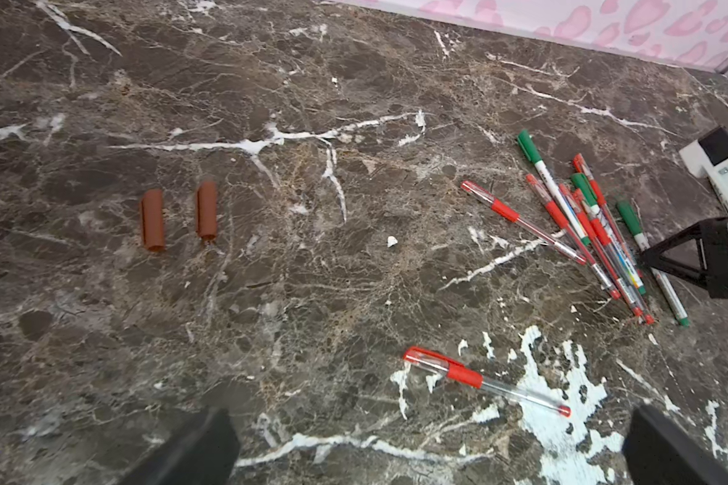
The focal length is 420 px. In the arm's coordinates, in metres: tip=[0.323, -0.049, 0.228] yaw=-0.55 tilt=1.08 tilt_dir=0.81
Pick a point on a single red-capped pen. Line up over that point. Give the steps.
Single red-capped pen: pixel (480, 382)
Where the gripper would land: (296, 466)
Gap right in the image ≈ 0.132 m
Gap up in the image ≈ 0.052 m
Image right, in the arm's axes = (cos(yaw), sin(yaw)) = (cos(-0.55), sin(-0.55)) = (0.853, -0.523)
Image up, in the arm's axes = (-sin(yaw), cos(yaw)) = (0.523, 0.853)
Move = gap right · image right + gap up · image up = 0.132 · (0.853, -0.523) + 0.052 · (0.523, 0.853) = (0.140, -0.025) m
New position = tip + move = (0.323, -0.049) + (0.140, -0.025) = (0.463, -0.074) m
Length of the move = √(0.140² + (-0.025)²) = 0.142 m
Lined up to begin with (within 0.02 m)? 0.142 ≥ 0.02, so no
